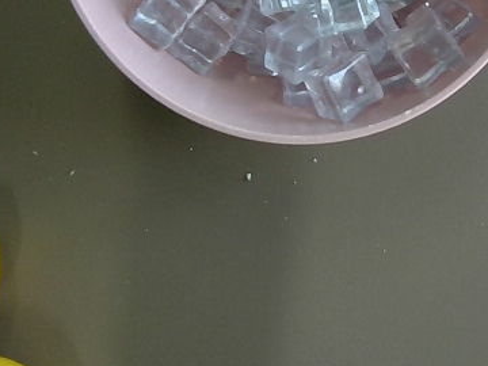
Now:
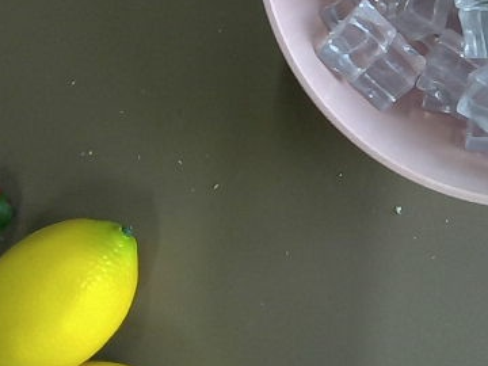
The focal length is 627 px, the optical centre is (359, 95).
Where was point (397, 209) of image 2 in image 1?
[248, 176]
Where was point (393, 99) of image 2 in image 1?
[211, 63]
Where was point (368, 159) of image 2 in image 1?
[216, 131]
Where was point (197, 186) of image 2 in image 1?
[54, 174]
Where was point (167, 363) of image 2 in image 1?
[40, 352]
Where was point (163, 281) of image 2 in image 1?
[29, 270]
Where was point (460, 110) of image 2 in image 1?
[268, 66]
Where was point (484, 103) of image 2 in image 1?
[285, 56]
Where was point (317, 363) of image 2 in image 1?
[186, 333]
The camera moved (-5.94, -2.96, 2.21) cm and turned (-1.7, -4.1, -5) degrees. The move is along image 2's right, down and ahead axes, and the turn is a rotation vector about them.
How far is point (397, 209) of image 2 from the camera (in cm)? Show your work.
Match in image 1: (248, 176)
Lens distortion: small
Without the rotation = (248, 176) rotated by (1.7, 4.1, 5) degrees = (288, 149)
Shift in x = 288 − 397 = -109 px
Pixels from centre = 288 − 359 = -71 px
Depth = (focal length × move right − pixels from centre × move ahead) ÷ shift = (627 × (-5.94) − (-71) × 2.21) ÷ (-109) = (-3724.38 − (-156.91)) ÷ (-109) = -3567.47 ÷ (-109) = 32.7 cm
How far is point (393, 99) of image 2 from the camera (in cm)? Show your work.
Match in image 1: (211, 63)
Lens distortion: small
Without the rotation = (211, 63) rotated by (1.7, 4.1, 5) degrees = (261, 34)
Shift in x = 261 − 393 = -132 px
Pixels from centre = 261 − 359 = -98 px
Depth = (focal length × move right − pixels from centre × move ahead) ÷ shift = (627 × (-5.94) − (-98) × 2.21) ÷ (-132) = (-3724.38 − (-216.58)) ÷ (-132) = -3507.8 ÷ (-132) = 26.6 cm
